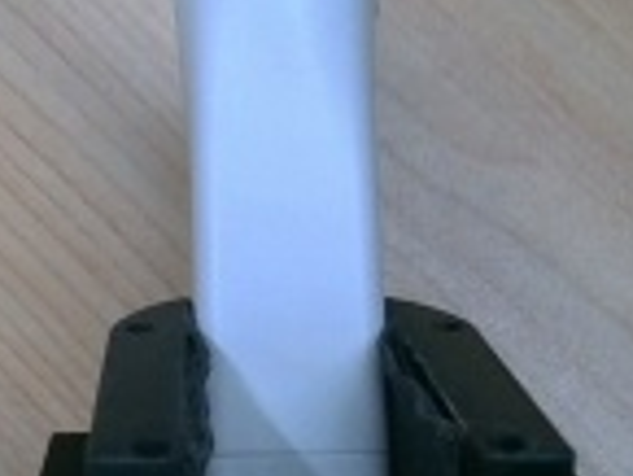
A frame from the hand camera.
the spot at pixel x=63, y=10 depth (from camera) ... 157 millimeters
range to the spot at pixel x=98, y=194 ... 147 millimeters
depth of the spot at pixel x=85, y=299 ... 141 millimeters
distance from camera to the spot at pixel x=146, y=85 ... 154 millimeters
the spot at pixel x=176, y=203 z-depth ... 148 millimeters
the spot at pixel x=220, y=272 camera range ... 95 millimeters
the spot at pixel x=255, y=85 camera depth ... 101 millimeters
